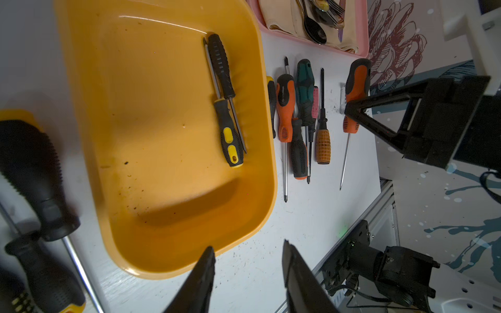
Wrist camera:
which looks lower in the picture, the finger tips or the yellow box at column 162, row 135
The finger tips are lower in the picture.
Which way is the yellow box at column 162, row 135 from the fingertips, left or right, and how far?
Just about 0.096m to the left.
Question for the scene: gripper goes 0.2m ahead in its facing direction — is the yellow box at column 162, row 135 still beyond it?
No
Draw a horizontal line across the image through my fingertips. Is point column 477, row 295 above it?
No.
